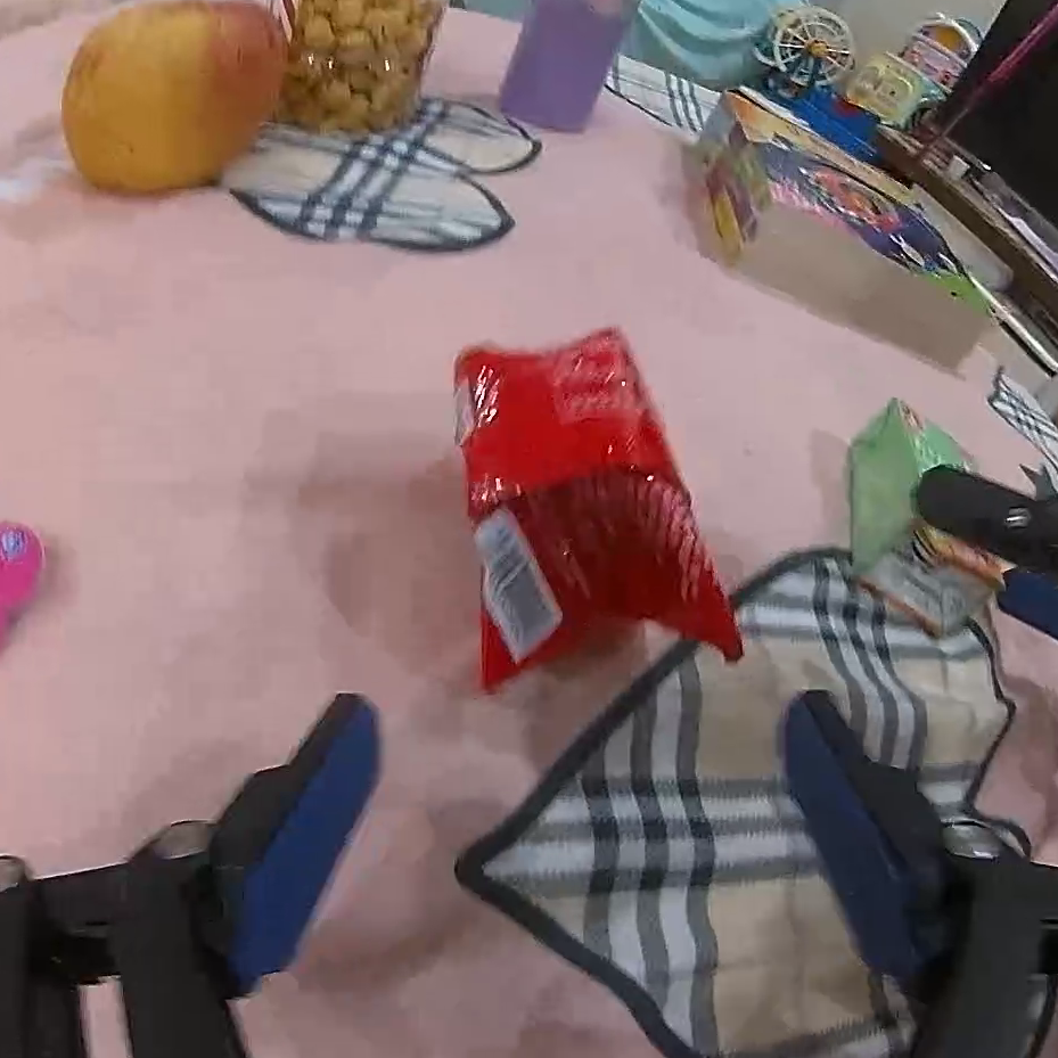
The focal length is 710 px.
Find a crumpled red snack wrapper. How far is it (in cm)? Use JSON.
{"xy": [581, 501], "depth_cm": 14.1}
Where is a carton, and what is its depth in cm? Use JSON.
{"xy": [888, 467], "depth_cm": 23.7}
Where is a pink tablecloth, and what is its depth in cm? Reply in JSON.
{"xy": [154, 365], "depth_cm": 17.0}
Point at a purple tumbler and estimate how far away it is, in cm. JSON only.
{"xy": [587, 0], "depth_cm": 32.2}
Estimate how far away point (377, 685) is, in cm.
14.4
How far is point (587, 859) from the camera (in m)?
0.137
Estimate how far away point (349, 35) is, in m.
0.263
